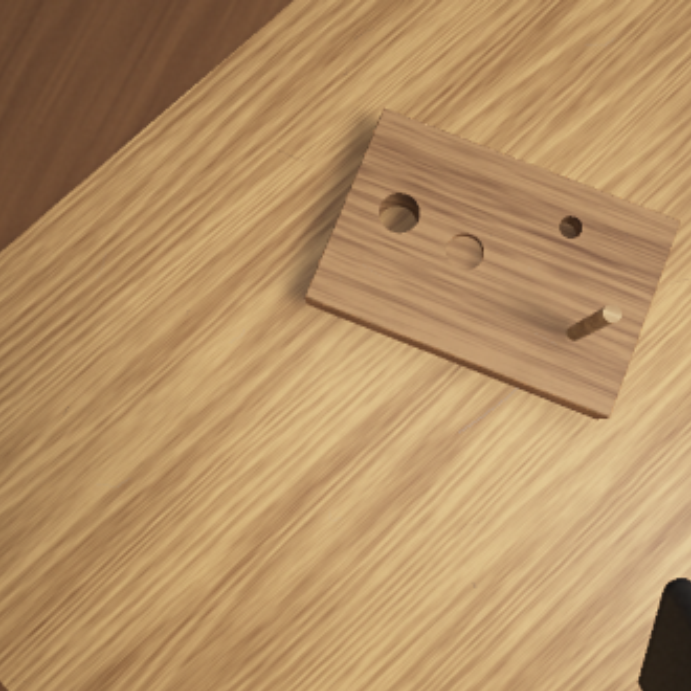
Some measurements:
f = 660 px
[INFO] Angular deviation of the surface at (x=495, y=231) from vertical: 90°
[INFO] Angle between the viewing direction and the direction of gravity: 9°
